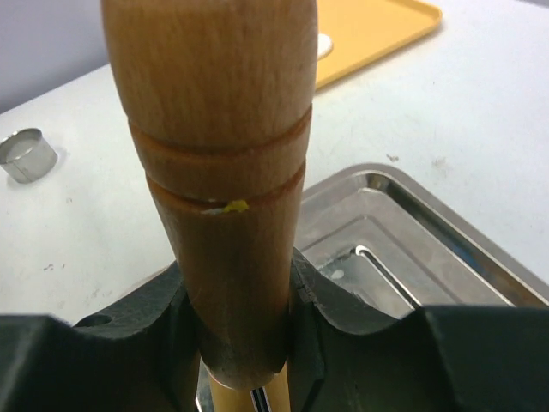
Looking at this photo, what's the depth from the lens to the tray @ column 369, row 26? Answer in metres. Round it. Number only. 0.47
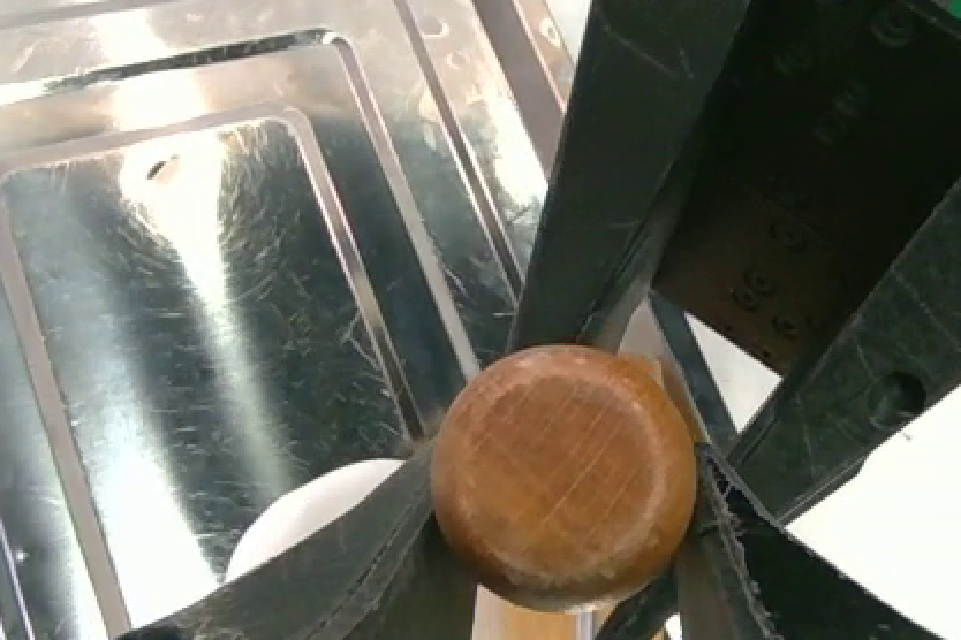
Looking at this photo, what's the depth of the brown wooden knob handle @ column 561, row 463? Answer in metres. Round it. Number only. 0.10
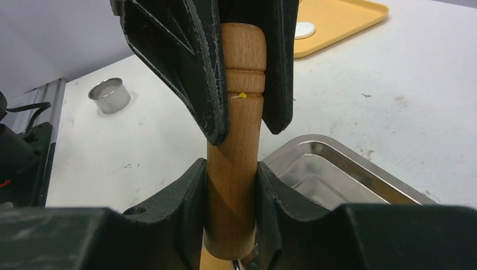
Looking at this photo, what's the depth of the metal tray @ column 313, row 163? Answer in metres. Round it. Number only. 0.26
